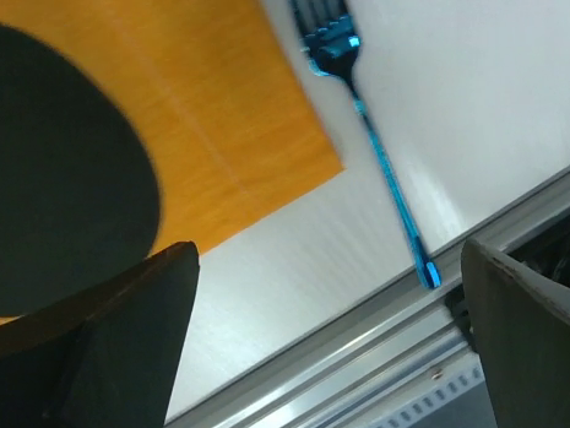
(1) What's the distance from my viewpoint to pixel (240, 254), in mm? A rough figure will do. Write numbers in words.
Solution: Two hundred forty-six millimetres
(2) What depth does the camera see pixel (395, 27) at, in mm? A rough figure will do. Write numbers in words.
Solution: One hundred ninety-three millimetres
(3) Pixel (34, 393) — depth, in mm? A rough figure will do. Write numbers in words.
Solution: Seventy-two millimetres
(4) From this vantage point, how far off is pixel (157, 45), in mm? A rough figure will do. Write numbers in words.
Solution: One hundred seventy-four millimetres
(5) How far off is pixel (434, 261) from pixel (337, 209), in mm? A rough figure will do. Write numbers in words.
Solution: Eighty-four millimetres
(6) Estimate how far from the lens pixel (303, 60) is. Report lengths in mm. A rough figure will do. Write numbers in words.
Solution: One hundred ninety-three millimetres
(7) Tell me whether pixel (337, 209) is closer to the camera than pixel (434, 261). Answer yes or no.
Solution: Yes
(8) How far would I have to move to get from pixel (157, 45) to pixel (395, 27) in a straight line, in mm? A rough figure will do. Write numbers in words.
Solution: Ninety-six millimetres
